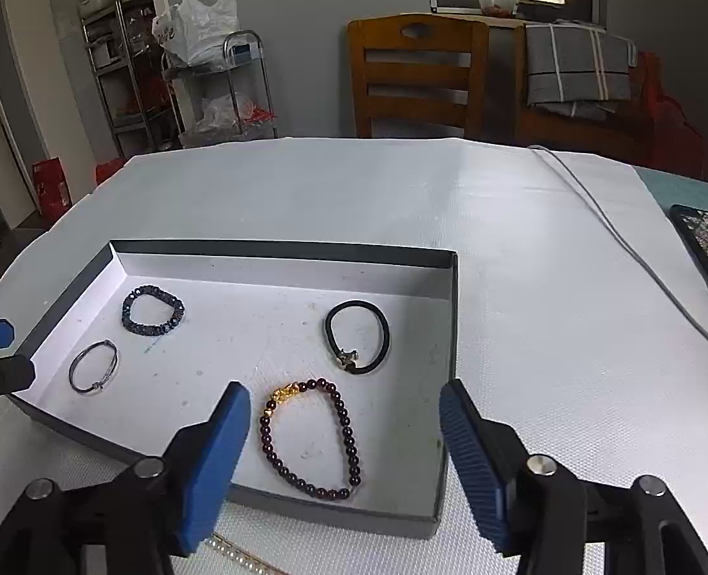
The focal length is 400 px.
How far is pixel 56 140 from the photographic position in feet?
5.509

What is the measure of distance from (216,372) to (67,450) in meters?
0.122

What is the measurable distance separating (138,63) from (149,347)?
2363mm

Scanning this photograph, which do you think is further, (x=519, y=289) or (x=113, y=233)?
(x=113, y=233)

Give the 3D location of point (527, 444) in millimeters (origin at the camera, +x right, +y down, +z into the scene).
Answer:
(93, 83, 185)

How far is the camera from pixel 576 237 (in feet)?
1.036

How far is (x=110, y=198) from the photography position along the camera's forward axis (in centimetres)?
47.9

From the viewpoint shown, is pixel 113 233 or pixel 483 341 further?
pixel 113 233

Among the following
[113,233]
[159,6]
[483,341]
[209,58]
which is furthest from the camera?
[159,6]

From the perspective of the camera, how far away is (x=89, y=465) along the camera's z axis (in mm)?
187

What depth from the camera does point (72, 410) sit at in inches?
8.50

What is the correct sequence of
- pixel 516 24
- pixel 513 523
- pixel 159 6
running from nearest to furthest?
pixel 513 523
pixel 516 24
pixel 159 6

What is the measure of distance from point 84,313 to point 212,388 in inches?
6.03

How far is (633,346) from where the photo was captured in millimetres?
221

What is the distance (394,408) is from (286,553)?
3.82 inches

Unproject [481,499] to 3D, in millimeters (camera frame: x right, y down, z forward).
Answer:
(28, 45, 73)

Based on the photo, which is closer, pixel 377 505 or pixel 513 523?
pixel 513 523

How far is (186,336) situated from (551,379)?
0.245 meters

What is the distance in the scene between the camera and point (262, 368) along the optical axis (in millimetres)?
238

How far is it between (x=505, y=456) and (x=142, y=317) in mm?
288

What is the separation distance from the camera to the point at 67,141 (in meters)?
1.764

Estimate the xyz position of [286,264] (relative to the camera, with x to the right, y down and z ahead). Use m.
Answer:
(-0.048, -0.016, 0.280)

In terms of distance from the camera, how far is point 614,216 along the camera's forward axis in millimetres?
336
